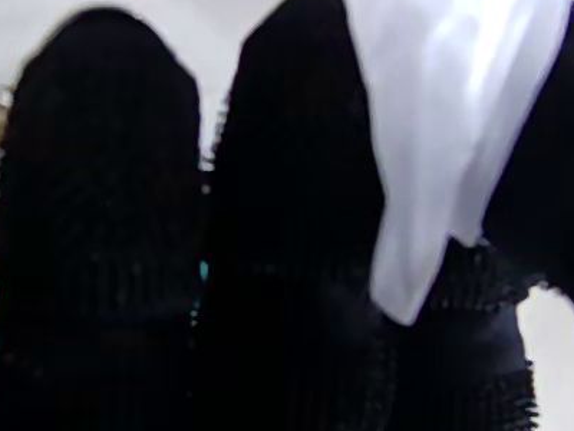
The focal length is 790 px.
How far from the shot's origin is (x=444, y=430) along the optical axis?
0.101m

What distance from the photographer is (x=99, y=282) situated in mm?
80

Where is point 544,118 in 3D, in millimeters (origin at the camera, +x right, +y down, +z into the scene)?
(25, -9, 79)

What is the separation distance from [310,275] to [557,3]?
0.125ft

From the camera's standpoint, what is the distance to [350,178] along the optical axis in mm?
88

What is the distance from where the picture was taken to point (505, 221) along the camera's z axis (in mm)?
81

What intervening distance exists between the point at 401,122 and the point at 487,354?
0.116 ft

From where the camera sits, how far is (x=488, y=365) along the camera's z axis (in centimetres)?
10.2

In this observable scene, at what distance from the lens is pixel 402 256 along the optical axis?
89mm

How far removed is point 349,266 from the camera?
3.53 inches

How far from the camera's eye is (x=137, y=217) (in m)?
0.080

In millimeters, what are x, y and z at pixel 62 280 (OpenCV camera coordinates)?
(-23, 7, 79)

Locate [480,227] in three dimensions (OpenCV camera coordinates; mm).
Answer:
(21, 1, 85)

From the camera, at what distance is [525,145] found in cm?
7.9
